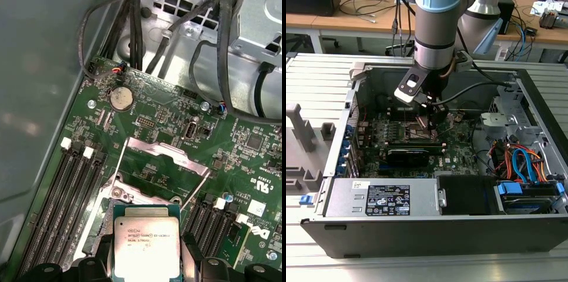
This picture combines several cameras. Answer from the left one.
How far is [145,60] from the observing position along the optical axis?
8.95 inches

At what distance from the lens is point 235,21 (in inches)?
5.15

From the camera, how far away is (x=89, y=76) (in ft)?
0.630

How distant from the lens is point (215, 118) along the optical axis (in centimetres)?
20.9

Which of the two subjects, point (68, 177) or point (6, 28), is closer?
point (6, 28)

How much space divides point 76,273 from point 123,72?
153 millimetres

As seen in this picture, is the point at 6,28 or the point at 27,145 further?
the point at 27,145

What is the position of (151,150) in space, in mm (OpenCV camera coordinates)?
(9, 8, 201)

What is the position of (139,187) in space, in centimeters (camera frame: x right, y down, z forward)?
(-0.2, 4.1, 20.6)

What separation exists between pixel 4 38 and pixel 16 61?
0.051 feet

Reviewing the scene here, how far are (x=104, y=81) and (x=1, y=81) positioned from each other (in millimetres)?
110

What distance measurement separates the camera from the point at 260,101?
21.2 centimetres

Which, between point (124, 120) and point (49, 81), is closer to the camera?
point (49, 81)

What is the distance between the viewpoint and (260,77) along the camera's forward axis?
215 mm

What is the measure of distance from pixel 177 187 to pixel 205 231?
0.145ft

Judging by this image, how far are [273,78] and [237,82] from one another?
3.5 centimetres

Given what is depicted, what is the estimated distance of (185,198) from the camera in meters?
0.205

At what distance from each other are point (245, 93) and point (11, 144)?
203 millimetres

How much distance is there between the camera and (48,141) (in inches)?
7.64

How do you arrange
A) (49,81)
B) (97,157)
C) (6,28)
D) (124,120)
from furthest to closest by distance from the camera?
(124,120) → (97,157) → (49,81) → (6,28)

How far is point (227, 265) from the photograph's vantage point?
0.351 ft

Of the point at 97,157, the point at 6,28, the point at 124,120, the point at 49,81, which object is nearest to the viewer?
the point at 6,28

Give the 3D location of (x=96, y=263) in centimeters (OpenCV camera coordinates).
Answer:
(-2.0, 5.5, 10.3)
